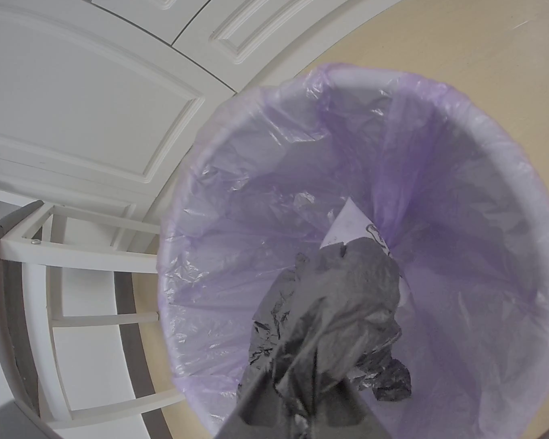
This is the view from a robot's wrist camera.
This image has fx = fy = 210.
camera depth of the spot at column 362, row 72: 3 inches
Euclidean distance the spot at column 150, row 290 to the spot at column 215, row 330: 32 inches
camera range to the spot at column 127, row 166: 19 inches
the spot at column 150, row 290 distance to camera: 31 inches
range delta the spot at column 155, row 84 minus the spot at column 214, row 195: 8 inches
